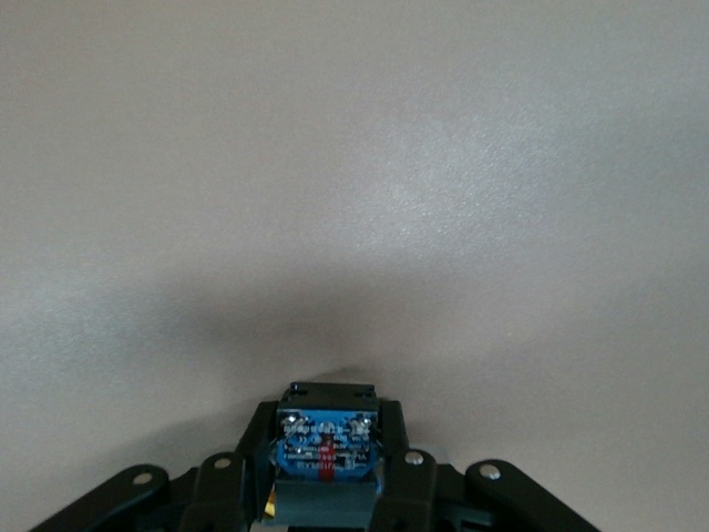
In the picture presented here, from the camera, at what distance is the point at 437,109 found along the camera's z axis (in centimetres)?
15.5

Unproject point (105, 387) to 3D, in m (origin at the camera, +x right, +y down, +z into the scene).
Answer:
(-0.094, 0.045, 0.159)

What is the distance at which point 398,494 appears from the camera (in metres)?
0.096

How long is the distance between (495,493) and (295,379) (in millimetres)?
82

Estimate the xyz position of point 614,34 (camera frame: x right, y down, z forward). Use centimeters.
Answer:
(9.3, -8.4, 15.3)

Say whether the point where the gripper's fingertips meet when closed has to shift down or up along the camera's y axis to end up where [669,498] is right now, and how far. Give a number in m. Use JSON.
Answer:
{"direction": "down", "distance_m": 0.026}

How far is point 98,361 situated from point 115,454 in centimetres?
3.6

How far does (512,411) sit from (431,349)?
1.49 inches

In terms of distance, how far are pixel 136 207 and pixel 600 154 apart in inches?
6.73

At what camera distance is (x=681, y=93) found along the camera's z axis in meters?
0.154

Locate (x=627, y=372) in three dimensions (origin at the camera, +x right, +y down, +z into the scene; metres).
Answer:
(0.100, 0.039, 0.157)

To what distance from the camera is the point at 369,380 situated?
0.518ft

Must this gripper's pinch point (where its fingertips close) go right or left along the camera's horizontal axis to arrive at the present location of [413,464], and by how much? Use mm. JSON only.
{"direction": "right", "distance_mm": 26}

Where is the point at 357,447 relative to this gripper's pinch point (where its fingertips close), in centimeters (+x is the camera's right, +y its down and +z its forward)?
(1.1, -0.2, -2.7)

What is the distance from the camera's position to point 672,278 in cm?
15.6

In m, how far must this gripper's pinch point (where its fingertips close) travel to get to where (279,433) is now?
0.030

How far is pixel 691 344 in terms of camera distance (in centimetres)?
15.6

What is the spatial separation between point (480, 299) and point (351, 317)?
4.7 cm

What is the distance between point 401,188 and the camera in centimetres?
15.6

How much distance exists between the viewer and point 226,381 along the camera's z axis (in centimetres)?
15.9

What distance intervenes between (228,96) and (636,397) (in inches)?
7.33

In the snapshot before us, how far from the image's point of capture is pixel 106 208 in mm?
157
